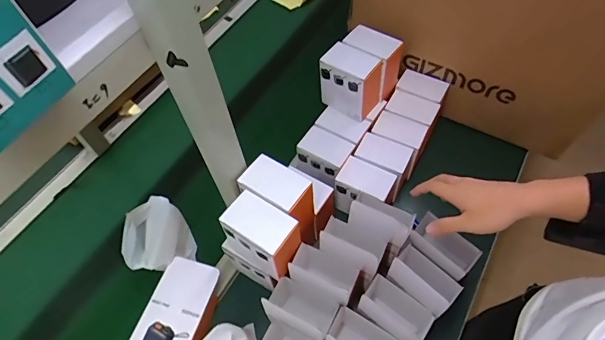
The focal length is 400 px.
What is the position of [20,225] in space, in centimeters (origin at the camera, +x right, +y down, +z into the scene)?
(-59.9, 11.9, 85.1)

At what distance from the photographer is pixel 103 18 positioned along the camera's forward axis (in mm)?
381

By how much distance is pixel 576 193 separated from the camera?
442 millimetres

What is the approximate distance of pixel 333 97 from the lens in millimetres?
779

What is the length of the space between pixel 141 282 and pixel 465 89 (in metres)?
0.747

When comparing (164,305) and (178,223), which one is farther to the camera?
(178,223)

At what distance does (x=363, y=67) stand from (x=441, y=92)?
0.201m

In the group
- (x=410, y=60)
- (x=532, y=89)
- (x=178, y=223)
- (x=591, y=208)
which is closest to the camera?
(x=591, y=208)

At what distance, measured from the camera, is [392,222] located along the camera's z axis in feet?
1.984

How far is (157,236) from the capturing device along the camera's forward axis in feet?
2.213

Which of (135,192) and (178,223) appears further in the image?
(135,192)

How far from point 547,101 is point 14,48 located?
111.3 cm

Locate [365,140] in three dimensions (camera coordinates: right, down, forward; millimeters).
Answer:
(122, -56, 763)

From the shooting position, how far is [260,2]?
116.8 centimetres

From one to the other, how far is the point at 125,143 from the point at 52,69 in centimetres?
73.5

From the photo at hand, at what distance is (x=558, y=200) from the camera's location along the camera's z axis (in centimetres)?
45.5

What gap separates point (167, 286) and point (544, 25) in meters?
0.820

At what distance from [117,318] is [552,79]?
1.060 m

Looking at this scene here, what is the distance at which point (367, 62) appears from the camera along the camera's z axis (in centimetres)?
71.1

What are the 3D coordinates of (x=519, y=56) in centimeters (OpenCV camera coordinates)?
(49.7, -26.1, 91.0)

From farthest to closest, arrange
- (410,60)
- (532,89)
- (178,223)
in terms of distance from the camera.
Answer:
(532,89) → (410,60) → (178,223)

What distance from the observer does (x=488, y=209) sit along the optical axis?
508 mm

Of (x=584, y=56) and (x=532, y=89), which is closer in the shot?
(x=584, y=56)
